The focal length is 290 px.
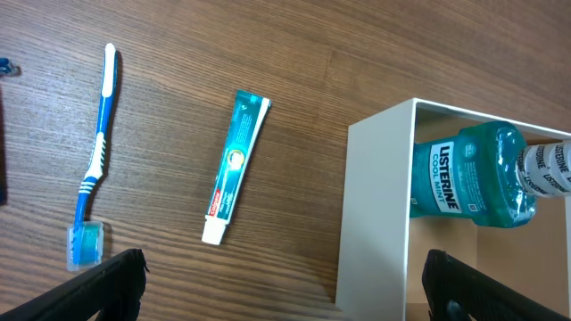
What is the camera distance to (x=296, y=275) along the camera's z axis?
0.917 ft

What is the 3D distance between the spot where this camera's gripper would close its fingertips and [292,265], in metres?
0.196

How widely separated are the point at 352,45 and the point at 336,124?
0.096m

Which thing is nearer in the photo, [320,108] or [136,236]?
[136,236]

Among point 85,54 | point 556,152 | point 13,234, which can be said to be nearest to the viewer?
point 556,152

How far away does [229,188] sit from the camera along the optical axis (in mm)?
252

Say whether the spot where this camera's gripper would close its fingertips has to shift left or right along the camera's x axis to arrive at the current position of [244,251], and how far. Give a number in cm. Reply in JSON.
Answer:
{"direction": "left", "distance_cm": 3.8}

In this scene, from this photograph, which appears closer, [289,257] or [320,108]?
[289,257]

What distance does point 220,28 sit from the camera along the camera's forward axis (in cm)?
28.5

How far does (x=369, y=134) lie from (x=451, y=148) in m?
0.069

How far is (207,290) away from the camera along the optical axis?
0.838 ft

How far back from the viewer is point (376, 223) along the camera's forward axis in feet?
0.777

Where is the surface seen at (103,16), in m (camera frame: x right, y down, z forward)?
(-0.163, -0.129, 0.255)

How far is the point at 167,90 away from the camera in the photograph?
0.866ft

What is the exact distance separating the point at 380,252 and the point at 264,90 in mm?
183

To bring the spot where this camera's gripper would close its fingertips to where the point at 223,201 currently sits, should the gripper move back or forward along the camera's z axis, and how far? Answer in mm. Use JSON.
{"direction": "forward", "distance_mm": 153}

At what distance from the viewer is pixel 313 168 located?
0.296 meters

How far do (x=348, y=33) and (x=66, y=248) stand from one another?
341mm

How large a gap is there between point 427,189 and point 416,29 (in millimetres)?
219

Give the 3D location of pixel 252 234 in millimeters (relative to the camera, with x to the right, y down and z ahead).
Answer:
(-32, 69, 271)

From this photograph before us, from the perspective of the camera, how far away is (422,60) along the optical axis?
0.352 meters

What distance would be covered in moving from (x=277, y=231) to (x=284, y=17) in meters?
0.222

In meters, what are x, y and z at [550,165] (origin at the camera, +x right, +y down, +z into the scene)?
(0.148, 0.002, 0.161)

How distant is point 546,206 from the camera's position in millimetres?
279

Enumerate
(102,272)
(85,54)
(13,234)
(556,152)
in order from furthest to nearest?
(85,54) > (13,234) > (556,152) > (102,272)

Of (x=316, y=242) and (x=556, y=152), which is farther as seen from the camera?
(x=316, y=242)

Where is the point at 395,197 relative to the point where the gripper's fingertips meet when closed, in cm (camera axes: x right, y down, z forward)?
(8.3, -0.7, 12.2)
